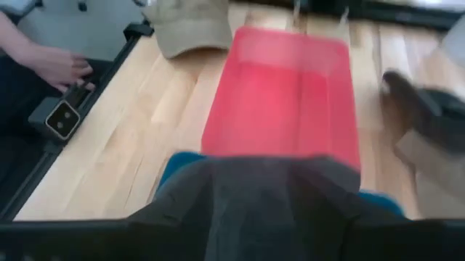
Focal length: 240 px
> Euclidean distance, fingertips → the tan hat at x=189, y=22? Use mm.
approx. 411 mm
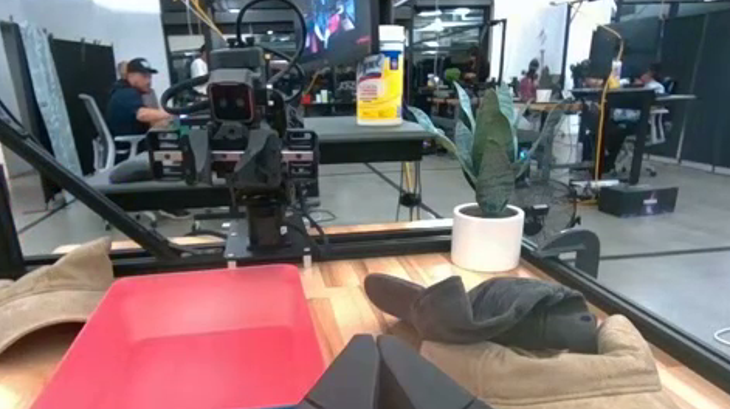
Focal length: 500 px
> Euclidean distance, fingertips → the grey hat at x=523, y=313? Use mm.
approx. 304 mm
